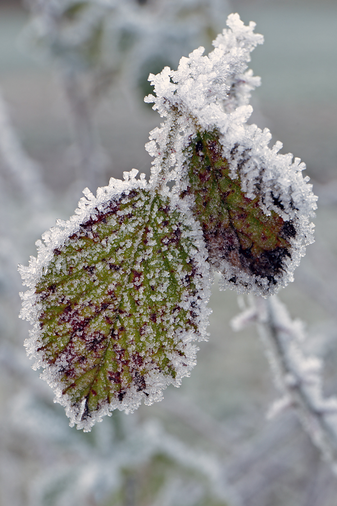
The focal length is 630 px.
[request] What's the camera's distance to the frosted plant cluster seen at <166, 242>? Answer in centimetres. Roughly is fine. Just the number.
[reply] 10
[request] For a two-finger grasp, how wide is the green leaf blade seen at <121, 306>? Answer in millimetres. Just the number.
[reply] 29
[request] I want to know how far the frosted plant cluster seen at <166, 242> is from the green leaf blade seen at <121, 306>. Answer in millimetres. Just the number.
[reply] 13
